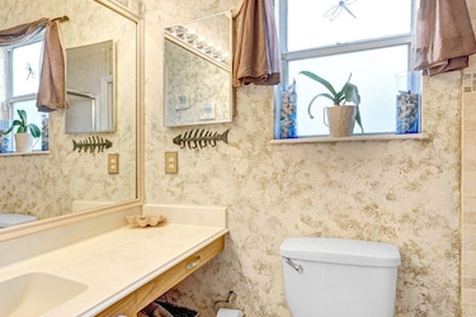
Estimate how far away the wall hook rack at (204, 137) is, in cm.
179.1
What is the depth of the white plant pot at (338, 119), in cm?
141.8
